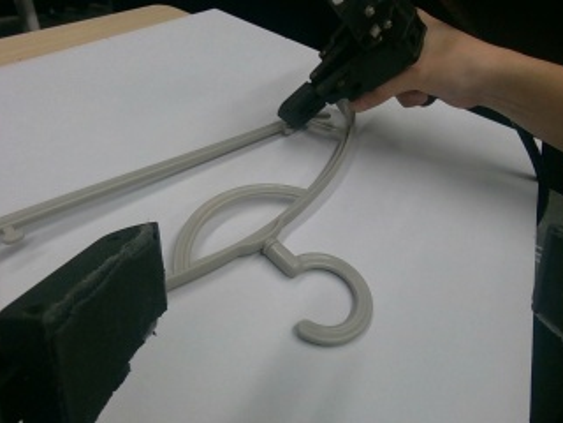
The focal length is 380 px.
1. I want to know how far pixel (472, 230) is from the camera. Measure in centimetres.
31.8 cm
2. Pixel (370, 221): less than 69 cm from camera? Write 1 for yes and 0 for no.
1
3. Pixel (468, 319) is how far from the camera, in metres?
0.252 m
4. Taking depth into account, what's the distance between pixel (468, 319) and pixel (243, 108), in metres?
0.288 m
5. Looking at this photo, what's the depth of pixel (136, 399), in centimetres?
19.2 cm
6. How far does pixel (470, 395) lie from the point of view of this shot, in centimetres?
21.4 cm
